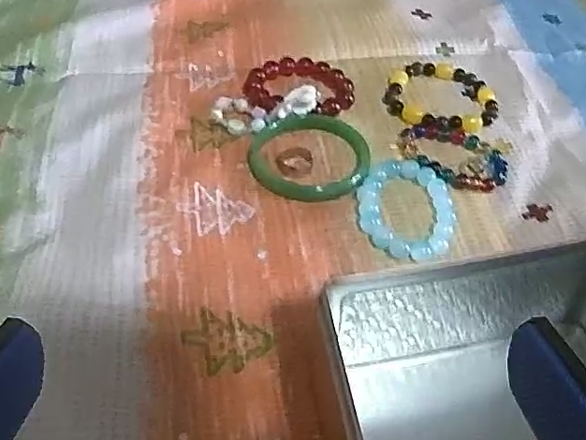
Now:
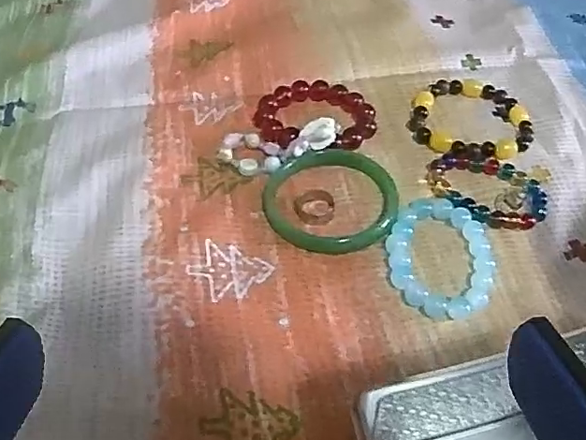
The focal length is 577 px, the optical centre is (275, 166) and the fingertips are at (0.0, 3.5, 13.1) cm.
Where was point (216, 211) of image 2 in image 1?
[206, 161]
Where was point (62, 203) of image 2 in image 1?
[66, 149]
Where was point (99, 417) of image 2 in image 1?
[90, 326]
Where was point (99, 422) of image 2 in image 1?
[89, 330]
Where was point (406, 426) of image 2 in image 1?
[368, 340]
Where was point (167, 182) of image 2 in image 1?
[162, 135]
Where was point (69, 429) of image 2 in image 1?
[61, 336]
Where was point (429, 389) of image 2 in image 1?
[386, 295]
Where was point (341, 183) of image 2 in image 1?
[319, 144]
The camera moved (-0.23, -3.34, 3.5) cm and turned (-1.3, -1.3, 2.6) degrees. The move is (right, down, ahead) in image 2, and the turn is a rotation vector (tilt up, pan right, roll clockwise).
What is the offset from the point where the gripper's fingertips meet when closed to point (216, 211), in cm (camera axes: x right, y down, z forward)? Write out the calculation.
Match in image 1: (206, 161)
Lens distortion: small
With the camera's turn undone = (206, 161) rotated by (1.3, 1.3, -2.6) degrees = (219, 151)
Disparity in y = 151 - 211 = -60 px
Pixels from centre = 151 - 166 = -15 px
Depth = (focal length * move down - pixels from centre * move ahead) / disparity = (577 * (-3.34) - (-15) * 3.5) / (-60) = (-1927.18 - (-52.5)) / (-60) = -1874.68 / (-60) = 31.2 cm
Right of the camera = (x - centre x) * depth / focal length = (216 - 275) * 31.2 / 577 = -3.2 cm
Down from the camera = (y - centre y) * depth / focal length = (211 - 166) * 31.2 / 577 = 2.4 cm
Offset = (right, down, depth) - fingertips = (-3.2, 2.4, 31.2) - (0.0, 3.5, 13.1) = (-3.2, -1.1, 18.1) cm
Would closing now pinch that exact spot? no
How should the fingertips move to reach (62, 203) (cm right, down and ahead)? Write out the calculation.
Match in image 1: (66, 149)
Lens distortion: small
With the camera's turn undone = (66, 149) rotated by (1.3, 1.3, -2.6) degrees = (80, 145)
Disparity in y = 145 - 203 = -58 px
Pixels from centre = 145 - 166 = -21 px
Depth = (focal length * move down - pixels from centre * move ahead) / disparity = (577 * (-3.34) - (-21) * 3.5) / (-58) = (-1927.18 - (-73.5)) / (-58) = -1853.68 / (-58) = 32.0 cm
Right of the camera ≈ -12.5 cm
Down from the camera ≈ 2.2 cm
Offset = (right, down, depth) - fingertips = (-12.5, 2.2, 32.0) - (0.0, 3.5, 13.1) = (-12.5, -1.3, 18.9) cm
Would closing now pinch that exact spot? no
